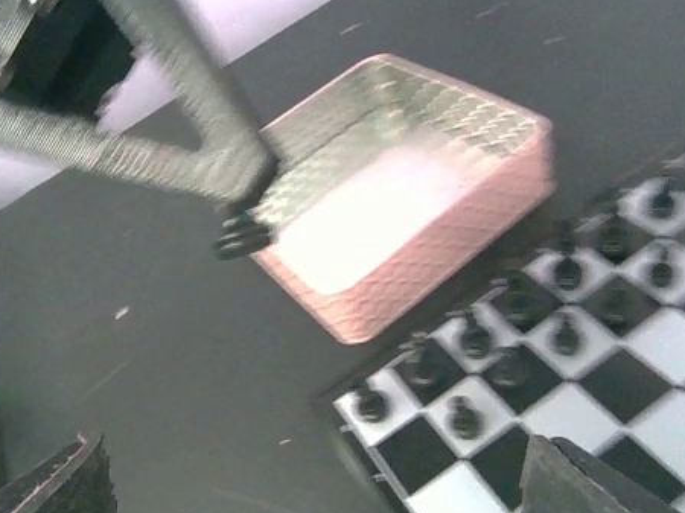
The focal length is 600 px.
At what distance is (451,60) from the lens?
1.716 ft

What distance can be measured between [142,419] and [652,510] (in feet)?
1.12

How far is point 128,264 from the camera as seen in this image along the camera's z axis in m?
0.47

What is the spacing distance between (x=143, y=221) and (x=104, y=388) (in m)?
0.16

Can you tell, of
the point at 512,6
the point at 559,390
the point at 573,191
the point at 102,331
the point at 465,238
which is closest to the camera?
the point at 559,390

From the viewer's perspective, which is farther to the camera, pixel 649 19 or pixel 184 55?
pixel 649 19

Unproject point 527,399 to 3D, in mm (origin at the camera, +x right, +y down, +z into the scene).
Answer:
(87, 68, 286)

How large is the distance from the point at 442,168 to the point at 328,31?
27.4cm

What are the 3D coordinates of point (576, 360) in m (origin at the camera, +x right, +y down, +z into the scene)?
(0.112, 0.050, 0.292)

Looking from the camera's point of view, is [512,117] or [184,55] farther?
[512,117]

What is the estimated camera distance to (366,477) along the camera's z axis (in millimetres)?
283

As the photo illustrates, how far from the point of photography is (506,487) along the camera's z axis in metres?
0.26

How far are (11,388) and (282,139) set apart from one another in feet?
0.89

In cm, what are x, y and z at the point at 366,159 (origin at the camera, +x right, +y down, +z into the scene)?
(1.8, -7.5, 46.4)

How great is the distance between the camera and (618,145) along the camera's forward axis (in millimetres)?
400

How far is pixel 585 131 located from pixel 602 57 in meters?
0.09

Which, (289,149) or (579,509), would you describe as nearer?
(579,509)

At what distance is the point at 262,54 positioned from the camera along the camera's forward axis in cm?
63.7

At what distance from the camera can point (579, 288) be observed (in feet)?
1.04

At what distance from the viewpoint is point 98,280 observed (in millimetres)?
463

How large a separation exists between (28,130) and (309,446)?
233mm

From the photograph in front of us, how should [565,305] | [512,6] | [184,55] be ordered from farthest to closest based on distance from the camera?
[512,6] > [565,305] > [184,55]

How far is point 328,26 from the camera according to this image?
635mm
